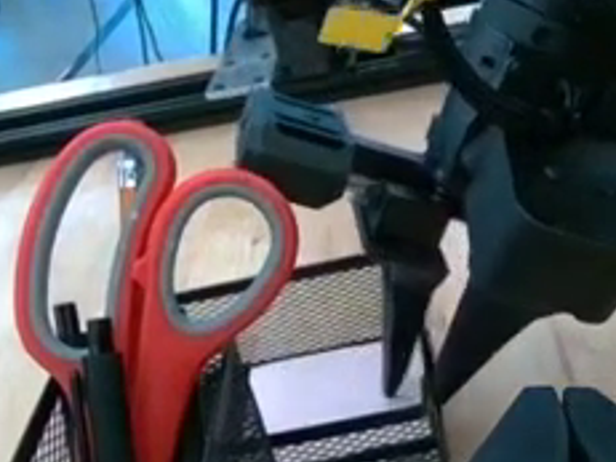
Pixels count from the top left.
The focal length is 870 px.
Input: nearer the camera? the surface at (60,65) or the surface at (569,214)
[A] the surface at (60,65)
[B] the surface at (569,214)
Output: B
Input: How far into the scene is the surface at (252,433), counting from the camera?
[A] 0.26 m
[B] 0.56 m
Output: A
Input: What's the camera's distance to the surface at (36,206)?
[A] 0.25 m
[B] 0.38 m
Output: A
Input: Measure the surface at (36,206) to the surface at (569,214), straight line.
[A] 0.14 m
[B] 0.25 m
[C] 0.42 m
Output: A
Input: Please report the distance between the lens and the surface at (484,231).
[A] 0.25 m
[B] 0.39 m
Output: A
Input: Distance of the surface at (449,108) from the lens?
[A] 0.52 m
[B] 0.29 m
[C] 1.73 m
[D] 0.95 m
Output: B
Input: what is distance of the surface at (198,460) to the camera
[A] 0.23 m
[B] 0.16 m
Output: A
